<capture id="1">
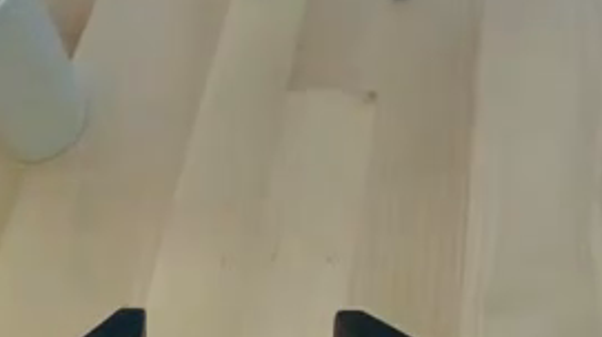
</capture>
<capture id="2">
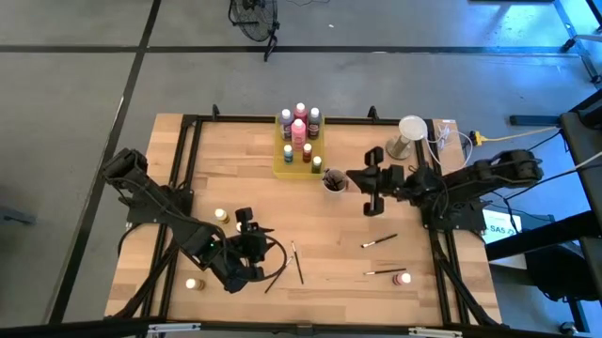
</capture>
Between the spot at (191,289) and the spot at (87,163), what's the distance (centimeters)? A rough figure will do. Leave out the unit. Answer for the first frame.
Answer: 10
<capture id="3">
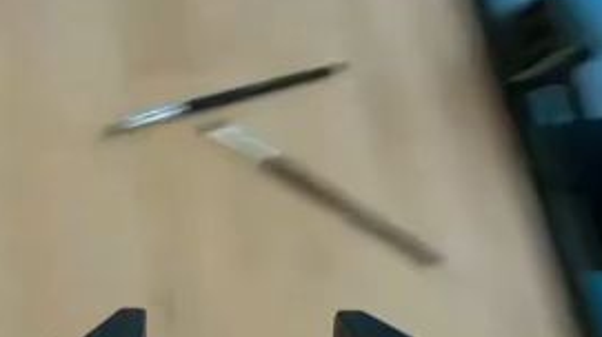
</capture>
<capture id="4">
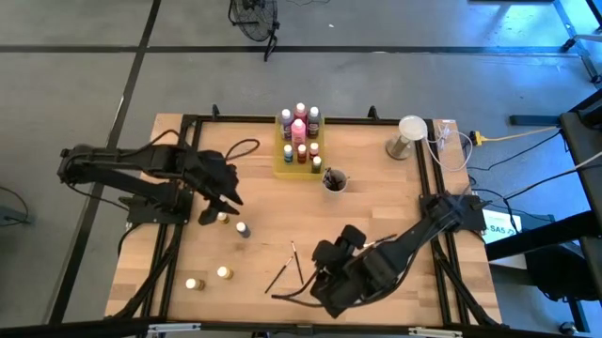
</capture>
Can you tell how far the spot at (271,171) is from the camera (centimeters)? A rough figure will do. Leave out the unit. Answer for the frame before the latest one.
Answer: 38
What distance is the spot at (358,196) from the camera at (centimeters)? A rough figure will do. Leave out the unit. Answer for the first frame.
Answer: 35
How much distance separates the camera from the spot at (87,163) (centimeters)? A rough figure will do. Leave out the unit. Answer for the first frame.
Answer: 39
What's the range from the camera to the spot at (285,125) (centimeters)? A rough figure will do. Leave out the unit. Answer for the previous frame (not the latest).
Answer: 40
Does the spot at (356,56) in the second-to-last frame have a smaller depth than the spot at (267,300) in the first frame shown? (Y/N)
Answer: N
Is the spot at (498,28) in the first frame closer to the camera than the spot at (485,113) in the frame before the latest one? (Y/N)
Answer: Y
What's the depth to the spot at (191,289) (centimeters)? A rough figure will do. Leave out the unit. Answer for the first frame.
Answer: 33
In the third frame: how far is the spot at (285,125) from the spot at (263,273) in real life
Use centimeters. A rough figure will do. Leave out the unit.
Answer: 9
